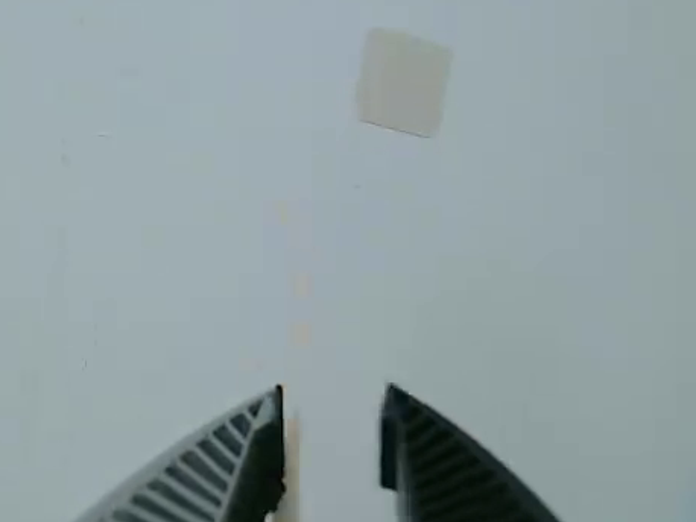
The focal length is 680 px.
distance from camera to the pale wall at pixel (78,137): 33.7 cm
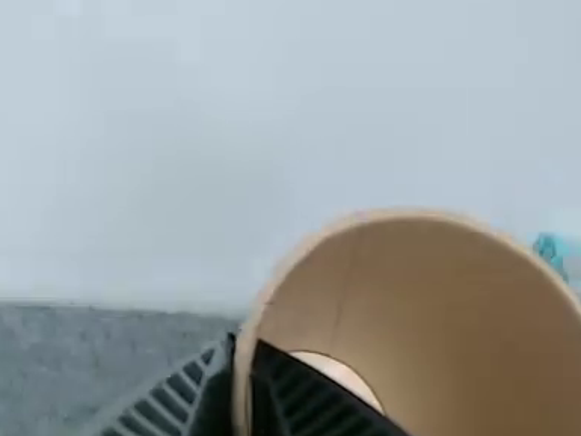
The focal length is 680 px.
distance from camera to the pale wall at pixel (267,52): 41.4 cm
